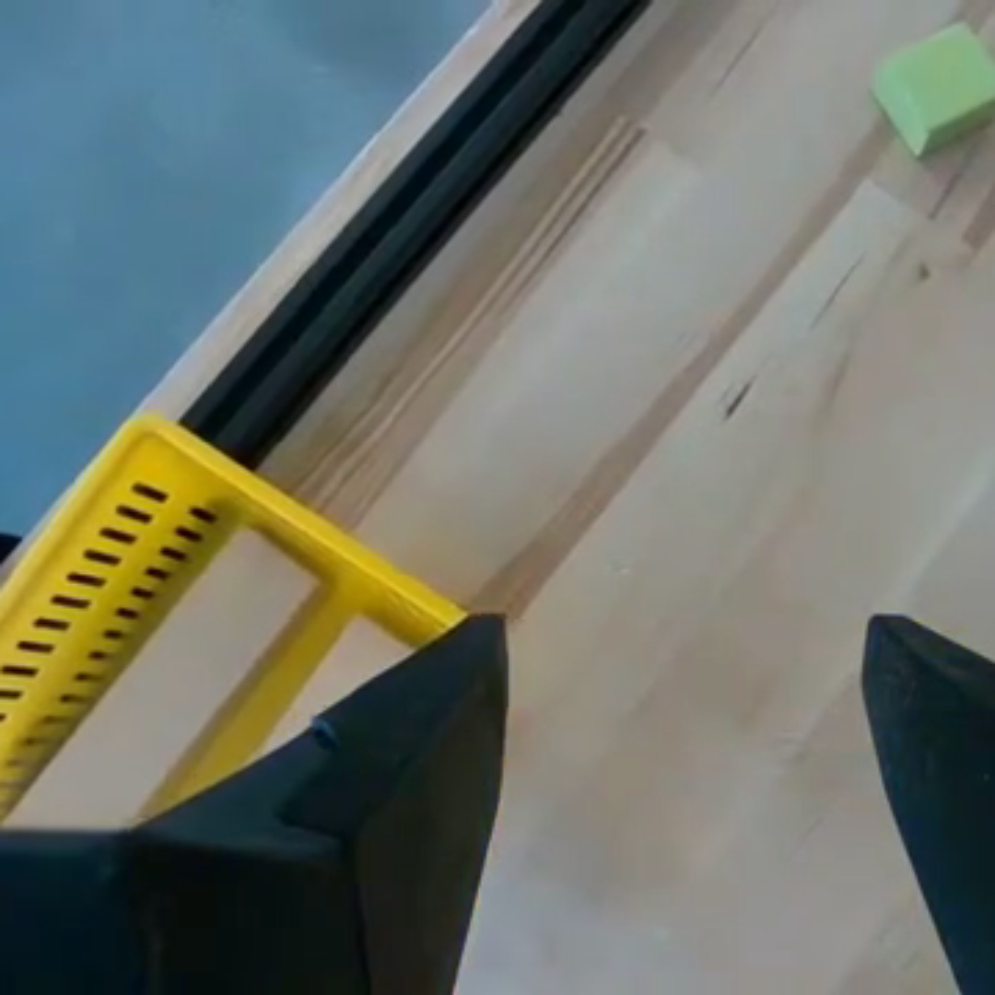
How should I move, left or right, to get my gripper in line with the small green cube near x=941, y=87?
right

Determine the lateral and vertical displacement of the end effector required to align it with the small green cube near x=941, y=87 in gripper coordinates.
91 millimetres to the right; 84 millimetres up

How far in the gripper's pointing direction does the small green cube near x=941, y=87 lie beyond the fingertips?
216 millimetres

